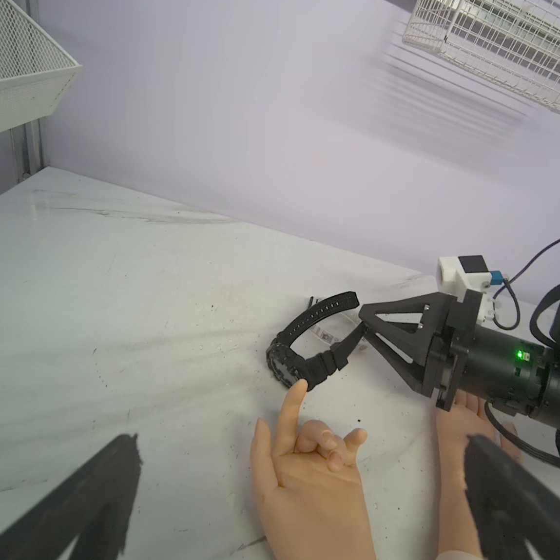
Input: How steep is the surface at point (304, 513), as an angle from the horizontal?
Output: Approx. 8 deg.
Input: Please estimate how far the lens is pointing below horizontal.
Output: Approx. 36 deg.
